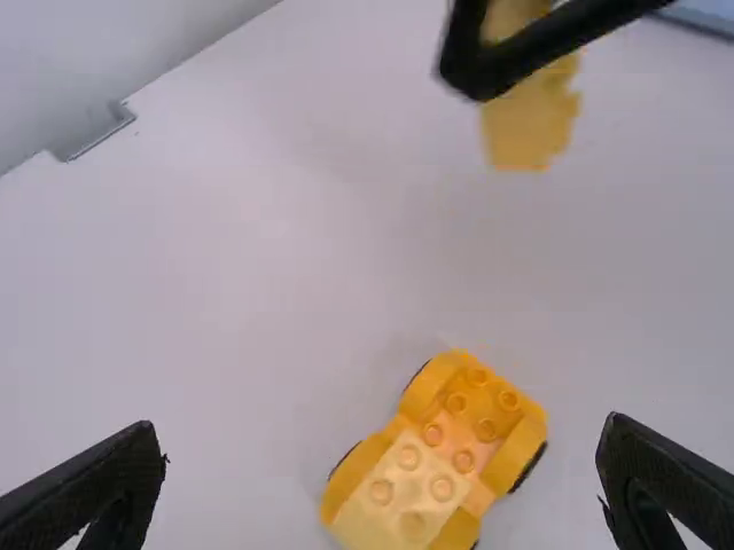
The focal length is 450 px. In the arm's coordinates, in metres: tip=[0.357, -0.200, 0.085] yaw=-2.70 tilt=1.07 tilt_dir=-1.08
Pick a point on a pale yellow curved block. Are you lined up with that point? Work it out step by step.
Pale yellow curved block: pixel (529, 120)
Spot straight below the gripper: (402, 502)
Gap right in the picture: about 0.045 m
Gap up in the picture: about 0.084 m
Picture right, in the arm's axes = (cos(yaw), sin(yaw)) = (cos(-2.70), sin(-2.70)) = (-0.904, -0.427)
Picture up, in the arm's axes = (-sin(yaw), cos(yaw)) = (0.427, -0.904)
Move = gap right * picture right + gap up * picture up = 0.045 * (-0.904, -0.427) + 0.084 * (0.427, -0.904) = (-0.005, -0.095) m
Goal = tip + move = (0.357, -0.200) + (-0.005, -0.095) = (0.352, -0.295) m
Distance to move = sqrt((-0.005)^2 + (-0.095)^2) = 0.095 m
Lined up (within 0.02 m)? 0.095 >= 0.02, so no
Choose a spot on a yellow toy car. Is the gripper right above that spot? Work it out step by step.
Yellow toy car: pixel (462, 441)
Spot straight below the gripper: (402, 502)
Gap right in the picture: about 0.025 m
Gap up in the picture: about 0.025 m
Picture right, in the arm's axes = (cos(yaw), sin(yaw)) = (cos(-2.70), sin(-2.70)) = (-0.904, -0.427)
Picture up, in the arm's axes = (-sin(yaw), cos(yaw)) = (0.427, -0.904)
Move = gap right * picture right + gap up * picture up = 0.025 * (-0.904, -0.427) + 0.025 * (0.427, -0.904) = (-0.012, -0.033) m
Goal = tip + move = (0.357, -0.200) + (-0.012, -0.033) = (0.345, -0.233) m
Distance to move = sqrt((-0.012)^2 + (-0.033)^2) = 0.035 m
Lined up (within 0.02 m)? 0.035 >= 0.02, so no
